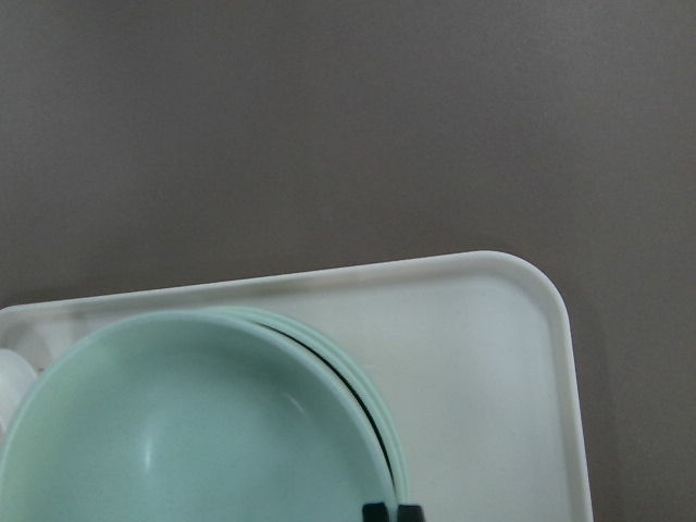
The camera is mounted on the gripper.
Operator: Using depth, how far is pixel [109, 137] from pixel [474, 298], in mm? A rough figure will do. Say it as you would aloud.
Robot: Two hundred seven millimetres.
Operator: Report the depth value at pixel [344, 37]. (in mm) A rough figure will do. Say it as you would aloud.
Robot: Two hundred forty-three millimetres.
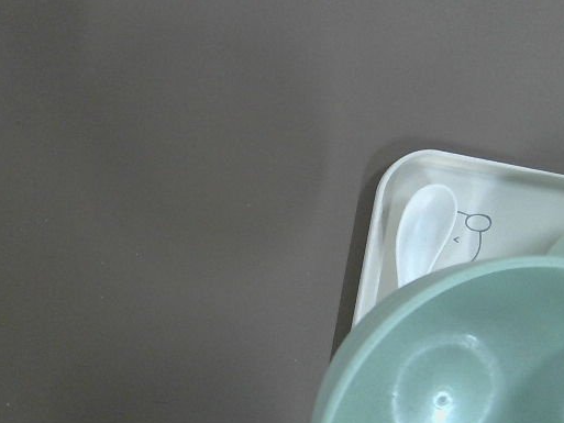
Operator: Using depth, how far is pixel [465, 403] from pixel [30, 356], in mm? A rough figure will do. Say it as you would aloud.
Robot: Two hundred forty-eight millimetres.
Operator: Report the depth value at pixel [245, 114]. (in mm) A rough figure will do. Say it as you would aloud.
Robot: Three hundred seventeen millimetres.
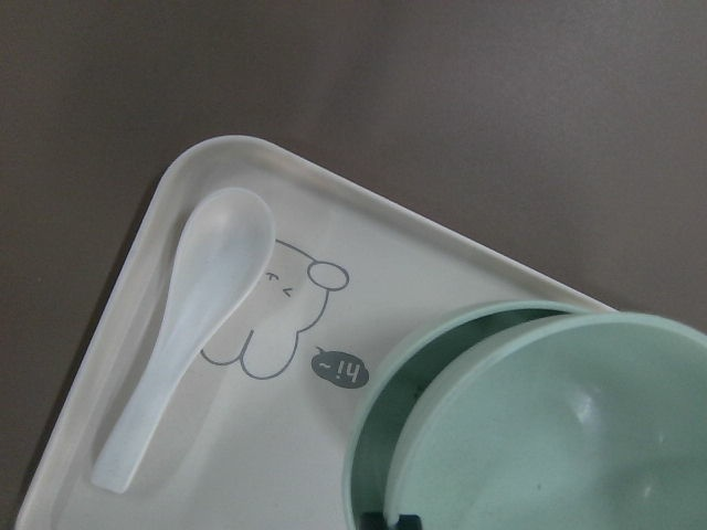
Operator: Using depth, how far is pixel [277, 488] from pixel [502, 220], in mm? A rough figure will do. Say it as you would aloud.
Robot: One hundred sixty-five millimetres.
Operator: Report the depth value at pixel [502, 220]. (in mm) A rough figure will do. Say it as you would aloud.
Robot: Two hundred forty-two millimetres.
